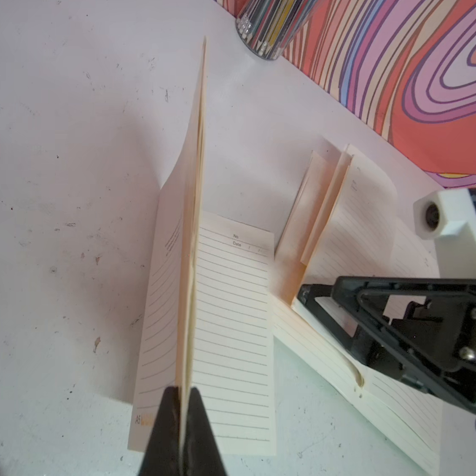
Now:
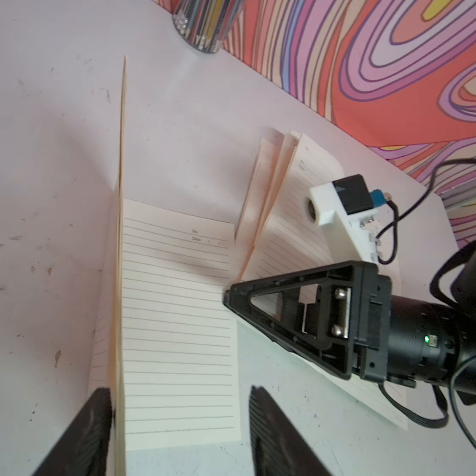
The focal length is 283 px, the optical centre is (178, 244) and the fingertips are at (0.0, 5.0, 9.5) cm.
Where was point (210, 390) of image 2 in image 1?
[249, 399]
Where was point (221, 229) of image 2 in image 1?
[262, 237]
